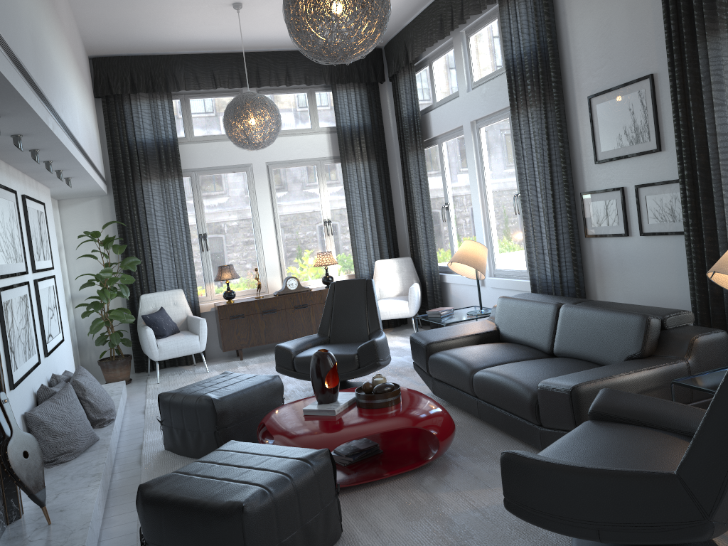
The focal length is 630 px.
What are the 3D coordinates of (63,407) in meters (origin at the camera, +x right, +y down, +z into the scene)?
(-1.71, 0.91, 3.59)

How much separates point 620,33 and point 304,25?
6.92ft

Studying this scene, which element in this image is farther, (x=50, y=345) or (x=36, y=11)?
(x=50, y=345)

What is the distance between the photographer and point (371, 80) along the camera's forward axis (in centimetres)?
737

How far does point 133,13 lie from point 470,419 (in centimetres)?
436

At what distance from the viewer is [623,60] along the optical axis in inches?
157

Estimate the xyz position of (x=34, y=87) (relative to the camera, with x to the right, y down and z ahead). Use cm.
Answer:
(-141, -69, 269)

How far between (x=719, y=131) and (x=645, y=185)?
0.69 metres

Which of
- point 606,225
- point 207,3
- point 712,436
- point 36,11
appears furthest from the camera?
point 207,3

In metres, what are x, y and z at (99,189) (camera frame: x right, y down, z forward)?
(-2.50, -0.55, 5.94)

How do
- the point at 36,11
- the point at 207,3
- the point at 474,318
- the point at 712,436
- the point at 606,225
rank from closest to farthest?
the point at 712,436 → the point at 36,11 → the point at 606,225 → the point at 474,318 → the point at 207,3

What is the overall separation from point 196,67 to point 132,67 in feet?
2.11

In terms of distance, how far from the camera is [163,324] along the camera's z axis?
6161mm

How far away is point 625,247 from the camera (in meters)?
4.17

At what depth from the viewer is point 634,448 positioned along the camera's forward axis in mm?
2177

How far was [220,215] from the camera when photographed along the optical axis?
6.98 meters

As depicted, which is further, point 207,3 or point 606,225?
point 207,3

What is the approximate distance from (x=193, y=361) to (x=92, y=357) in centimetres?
103

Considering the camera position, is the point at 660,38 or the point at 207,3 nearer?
the point at 660,38

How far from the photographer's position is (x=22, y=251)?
3.85 m

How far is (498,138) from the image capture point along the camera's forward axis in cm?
561

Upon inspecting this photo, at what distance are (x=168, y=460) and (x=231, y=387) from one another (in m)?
0.55

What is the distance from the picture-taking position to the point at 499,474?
2941 millimetres
